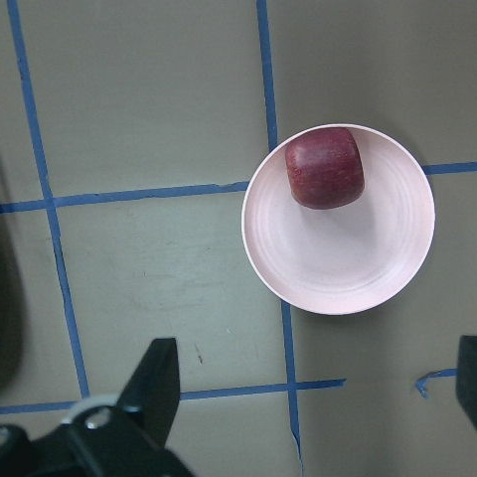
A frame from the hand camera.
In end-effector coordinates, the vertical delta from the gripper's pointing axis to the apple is 1.8 inches up.
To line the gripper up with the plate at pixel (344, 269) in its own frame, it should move 1.8 inches to the right and 2.6 inches down.
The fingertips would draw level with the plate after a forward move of 13.2 inches.
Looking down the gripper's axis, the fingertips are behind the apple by 10.2 inches.
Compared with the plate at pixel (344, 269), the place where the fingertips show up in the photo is lower.
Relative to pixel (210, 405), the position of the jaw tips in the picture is higher.
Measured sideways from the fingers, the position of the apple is 0.7 inches to the right.
